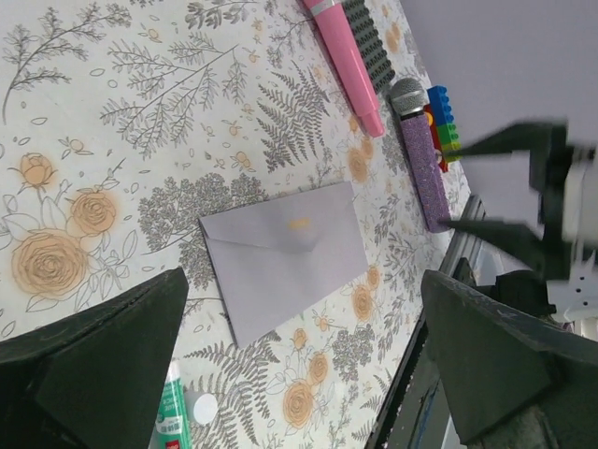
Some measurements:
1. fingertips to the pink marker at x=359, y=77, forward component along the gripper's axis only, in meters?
0.379 meters along the approach axis.
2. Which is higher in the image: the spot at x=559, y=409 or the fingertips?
In the image, the fingertips appear higher than the spot at x=559, y=409.
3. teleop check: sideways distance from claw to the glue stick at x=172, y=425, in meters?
Maybe 0.083 meters to the left.
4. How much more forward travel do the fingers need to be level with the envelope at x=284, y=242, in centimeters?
Approx. 15.5 centimeters.
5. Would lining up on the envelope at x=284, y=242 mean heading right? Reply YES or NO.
NO
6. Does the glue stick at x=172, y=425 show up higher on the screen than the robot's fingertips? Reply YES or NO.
NO.
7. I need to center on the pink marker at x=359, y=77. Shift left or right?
Right.
